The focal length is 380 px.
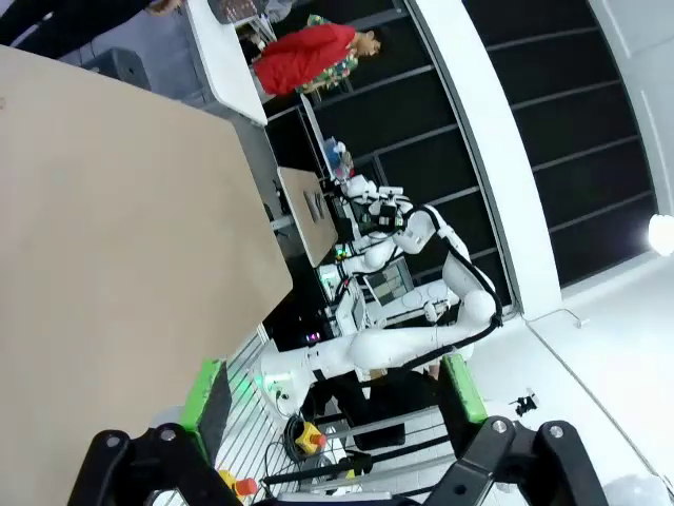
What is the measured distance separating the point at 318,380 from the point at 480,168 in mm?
3769

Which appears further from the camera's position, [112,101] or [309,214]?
[309,214]

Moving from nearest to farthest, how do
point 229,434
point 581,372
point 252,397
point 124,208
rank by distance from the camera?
point 124,208 < point 229,434 < point 252,397 < point 581,372

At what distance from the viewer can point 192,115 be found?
0.897 m

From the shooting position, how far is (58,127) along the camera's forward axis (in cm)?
42.5

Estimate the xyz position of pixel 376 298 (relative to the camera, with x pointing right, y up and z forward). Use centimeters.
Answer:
(36.0, -35.6, 339.8)

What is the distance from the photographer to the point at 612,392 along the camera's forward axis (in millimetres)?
2317

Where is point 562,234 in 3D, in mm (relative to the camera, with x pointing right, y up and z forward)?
(2741, 296, 4060)

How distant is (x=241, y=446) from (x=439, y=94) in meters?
4.322

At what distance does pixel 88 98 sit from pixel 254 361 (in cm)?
85.6

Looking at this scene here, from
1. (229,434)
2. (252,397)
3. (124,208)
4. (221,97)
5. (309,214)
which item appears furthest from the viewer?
(309,214)

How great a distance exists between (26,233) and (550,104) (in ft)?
15.737

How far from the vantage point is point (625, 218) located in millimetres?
3849

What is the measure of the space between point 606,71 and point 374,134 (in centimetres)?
314.0

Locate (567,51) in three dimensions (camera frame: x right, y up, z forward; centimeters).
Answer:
(279.0, 251.1, 353.3)

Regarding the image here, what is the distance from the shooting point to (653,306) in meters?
2.894

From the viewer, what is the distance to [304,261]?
214.6 cm

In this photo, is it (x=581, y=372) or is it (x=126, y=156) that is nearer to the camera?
(x=126, y=156)

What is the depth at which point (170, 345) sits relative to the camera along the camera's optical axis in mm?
558

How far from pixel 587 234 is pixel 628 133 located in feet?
4.729

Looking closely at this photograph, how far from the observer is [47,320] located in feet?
1.129

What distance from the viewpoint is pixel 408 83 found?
4.172 metres

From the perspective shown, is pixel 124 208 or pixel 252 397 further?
pixel 252 397
